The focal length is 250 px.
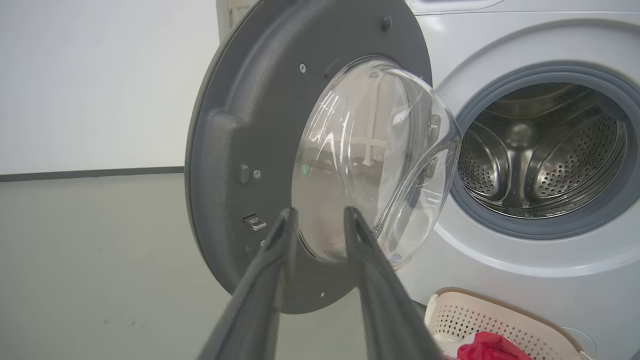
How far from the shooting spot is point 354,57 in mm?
269

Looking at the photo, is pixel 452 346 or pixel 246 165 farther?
pixel 452 346

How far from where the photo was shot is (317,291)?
1.196 feet

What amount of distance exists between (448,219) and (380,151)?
40.6 centimetres

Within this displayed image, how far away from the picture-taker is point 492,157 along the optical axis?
80.3cm

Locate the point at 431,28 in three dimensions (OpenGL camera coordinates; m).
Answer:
(0.213, 0.326, -0.463)

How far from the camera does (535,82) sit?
1.386 feet

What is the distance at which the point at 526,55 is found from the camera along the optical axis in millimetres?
416

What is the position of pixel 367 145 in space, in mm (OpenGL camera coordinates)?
(51, 55, -275)

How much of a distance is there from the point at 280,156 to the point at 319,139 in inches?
1.89

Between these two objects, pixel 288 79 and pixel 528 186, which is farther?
pixel 528 186

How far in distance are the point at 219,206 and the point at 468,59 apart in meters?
0.521

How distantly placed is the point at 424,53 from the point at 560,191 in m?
0.695

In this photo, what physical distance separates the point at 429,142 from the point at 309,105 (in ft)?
0.600

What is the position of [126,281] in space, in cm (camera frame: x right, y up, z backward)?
(-61.9, -27.4, -74.3)

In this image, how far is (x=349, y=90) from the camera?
26.4 cm

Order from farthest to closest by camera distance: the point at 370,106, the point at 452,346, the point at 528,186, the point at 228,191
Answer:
the point at 528,186 > the point at 452,346 > the point at 370,106 > the point at 228,191

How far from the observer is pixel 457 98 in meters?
0.497

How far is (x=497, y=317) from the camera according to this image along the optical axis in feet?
1.869

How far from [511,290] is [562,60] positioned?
0.479 metres

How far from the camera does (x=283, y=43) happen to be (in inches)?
8.18

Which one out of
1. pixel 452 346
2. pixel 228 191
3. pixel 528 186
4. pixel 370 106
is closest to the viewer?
pixel 228 191

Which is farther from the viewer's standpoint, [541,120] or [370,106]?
[541,120]
